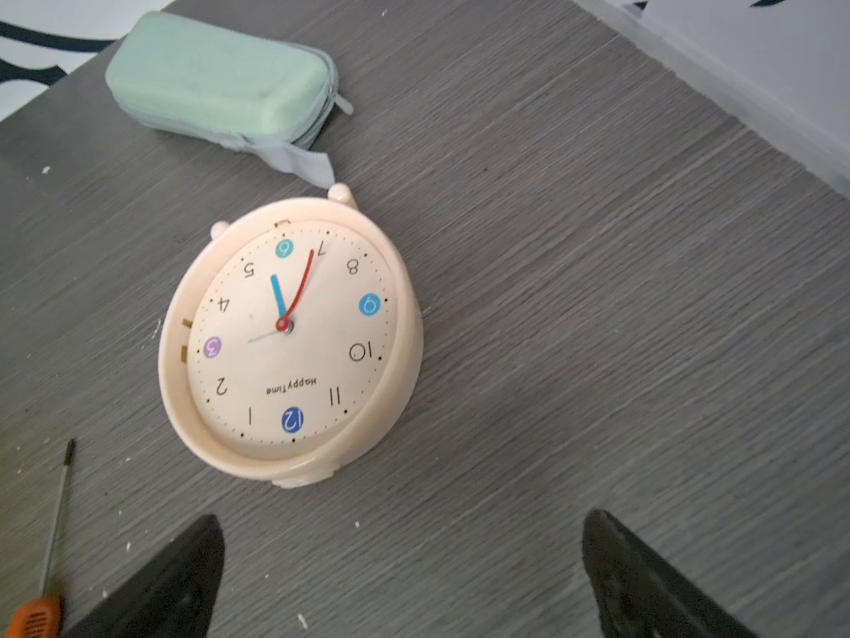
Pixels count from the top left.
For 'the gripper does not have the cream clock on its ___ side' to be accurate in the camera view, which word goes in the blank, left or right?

right

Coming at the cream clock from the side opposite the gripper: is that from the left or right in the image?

left

